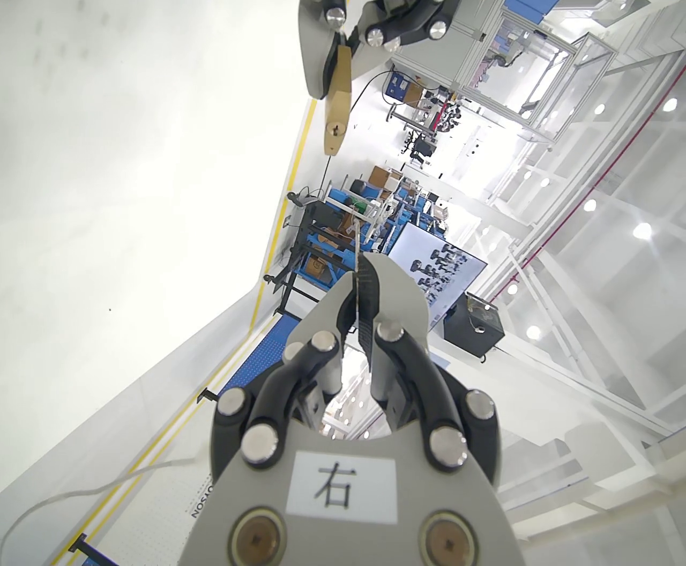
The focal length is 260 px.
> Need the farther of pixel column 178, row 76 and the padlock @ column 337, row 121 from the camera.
pixel column 178, row 76
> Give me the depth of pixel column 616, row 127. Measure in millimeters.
2925 mm
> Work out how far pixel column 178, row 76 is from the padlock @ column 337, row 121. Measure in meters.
0.186 m
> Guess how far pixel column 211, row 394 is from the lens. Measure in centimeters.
275.7 cm
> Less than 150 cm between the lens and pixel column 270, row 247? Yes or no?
no
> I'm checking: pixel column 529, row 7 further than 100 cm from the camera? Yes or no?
yes
